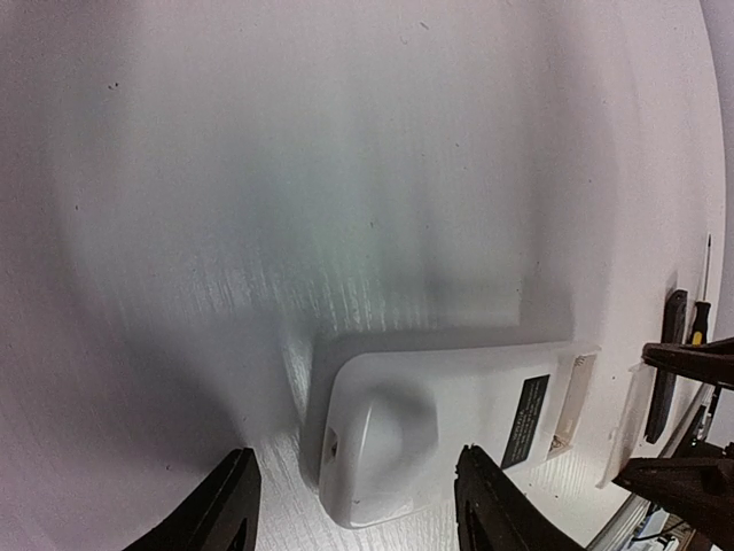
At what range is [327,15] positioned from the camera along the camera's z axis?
0.090 metres

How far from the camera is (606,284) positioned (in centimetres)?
17.9

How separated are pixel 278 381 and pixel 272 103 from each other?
0.070 metres

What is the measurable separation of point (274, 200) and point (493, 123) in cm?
8.1

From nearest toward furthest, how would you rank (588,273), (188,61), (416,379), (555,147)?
(188,61) < (416,379) < (555,147) < (588,273)

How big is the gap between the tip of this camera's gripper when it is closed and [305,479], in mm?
22

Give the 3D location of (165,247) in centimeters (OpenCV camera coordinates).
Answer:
(-4.2, -0.5, 8.0)

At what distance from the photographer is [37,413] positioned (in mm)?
67

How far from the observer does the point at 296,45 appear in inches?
3.44

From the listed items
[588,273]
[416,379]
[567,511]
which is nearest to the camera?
[416,379]

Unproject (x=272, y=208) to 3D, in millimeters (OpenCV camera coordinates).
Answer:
(-20, -14, 91)

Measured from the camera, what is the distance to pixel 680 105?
0.781 feet

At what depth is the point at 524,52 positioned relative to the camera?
0.418ft

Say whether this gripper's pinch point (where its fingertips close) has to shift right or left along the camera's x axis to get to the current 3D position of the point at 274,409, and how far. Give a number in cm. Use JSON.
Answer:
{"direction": "left", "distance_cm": 2.1}

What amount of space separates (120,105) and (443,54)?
0.308 ft

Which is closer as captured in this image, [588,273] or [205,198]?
[205,198]

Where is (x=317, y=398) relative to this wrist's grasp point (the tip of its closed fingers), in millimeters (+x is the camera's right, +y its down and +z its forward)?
(-10, -17, 10)

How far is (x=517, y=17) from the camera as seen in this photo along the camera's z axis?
12.4 cm

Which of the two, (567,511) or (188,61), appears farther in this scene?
(567,511)

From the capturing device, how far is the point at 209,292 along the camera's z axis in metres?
0.086

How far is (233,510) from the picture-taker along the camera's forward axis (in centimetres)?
7.2

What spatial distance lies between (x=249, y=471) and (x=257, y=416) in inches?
0.59

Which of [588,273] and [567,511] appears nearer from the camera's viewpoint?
[588,273]

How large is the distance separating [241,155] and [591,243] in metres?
0.161

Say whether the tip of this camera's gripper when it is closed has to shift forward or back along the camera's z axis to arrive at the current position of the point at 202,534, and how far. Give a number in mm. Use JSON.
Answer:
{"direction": "back", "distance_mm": 36}

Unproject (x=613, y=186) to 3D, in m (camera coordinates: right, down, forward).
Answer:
(0.135, -0.043, 0.172)

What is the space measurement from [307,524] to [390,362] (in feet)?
0.214
